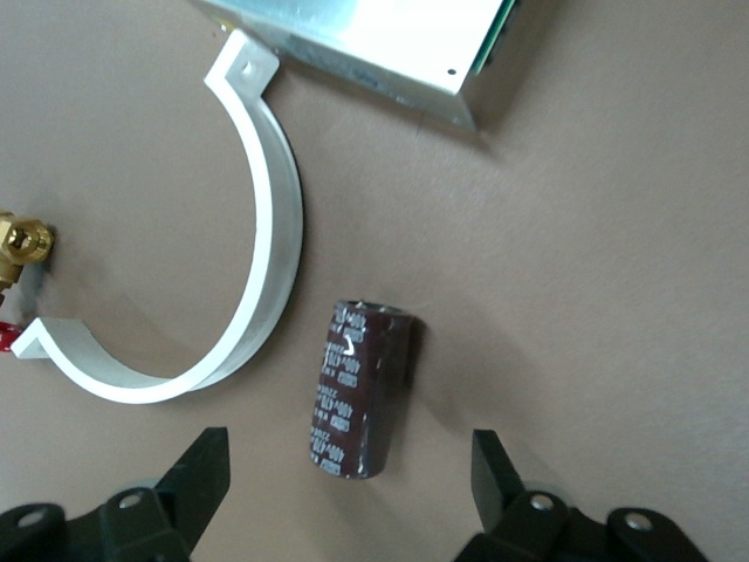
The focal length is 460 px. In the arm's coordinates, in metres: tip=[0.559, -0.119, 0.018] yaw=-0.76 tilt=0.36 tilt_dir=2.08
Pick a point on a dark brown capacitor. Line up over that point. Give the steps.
Dark brown capacitor: pixel (361, 388)
Spot straight below the gripper: (349, 457)
Error right in the picture: about 0.006 m
Error up in the picture: about 0.026 m
Picture right, in the arm's axes = (cos(yaw), sin(yaw)) = (cos(-0.76), sin(-0.76)) = (0.725, -0.689)
Picture up, in the arm's axes = (-sin(yaw), cos(yaw)) = (0.689, 0.725)
Move = error right * picture right + error up * picture up = 0.006 * (0.725, -0.689) + 0.026 * (0.689, 0.725) = (0.022, 0.015) m
Target = tip + move = (0.559, -0.119) + (0.022, 0.015) = (0.581, -0.104) m
Length of the move = sqrt(0.022^2 + 0.015^2) = 0.027 m
Lined up before the move (within 0.02 m)? 0.027 >= 0.02, so no
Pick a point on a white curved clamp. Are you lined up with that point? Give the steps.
White curved clamp: pixel (259, 269)
Spot straight below the gripper: (349, 457)
Error right in the picture: about -0.037 m
Error up in the picture: about 0.070 m
Picture right, in the arm's axes = (cos(yaw), sin(yaw)) = (cos(-0.76), sin(-0.76)) = (0.725, -0.689)
Picture up, in the arm's axes = (-sin(yaw), cos(yaw)) = (0.689, 0.725)
Move = error right * picture right + error up * picture up = -0.037 * (0.725, -0.689) + 0.070 * (0.689, 0.725) = (0.021, 0.076) m
Target = tip + move = (0.559, -0.119) + (0.021, 0.076) = (0.580, -0.043) m
Length of the move = sqrt(0.021^2 + 0.076^2) = 0.079 m
Lined up (within 0.02 m)? 0.079 >= 0.02, so no
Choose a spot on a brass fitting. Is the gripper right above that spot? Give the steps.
Brass fitting: pixel (23, 240)
Spot straight below the gripper: (349, 457)
Error right in the picture: about -0.196 m
Error up in the picture: about 0.091 m
Picture right, in the arm's axes = (cos(yaw), sin(yaw)) = (cos(-0.76), sin(-0.76)) = (0.725, -0.689)
Picture up, in the arm's axes = (-sin(yaw), cos(yaw)) = (0.689, 0.725)
Move = error right * picture right + error up * picture up = -0.196 * (0.725, -0.689) + 0.091 * (0.689, 0.725) = (-0.079, 0.201) m
Target = tip + move = (0.559, -0.119) + (-0.079, 0.201) = (0.480, 0.082) m
Length of the move = sqrt((-0.079)^2 + 0.201^2) = 0.216 m
Lined up (within 0.02 m)? 0.216 >= 0.02, so no
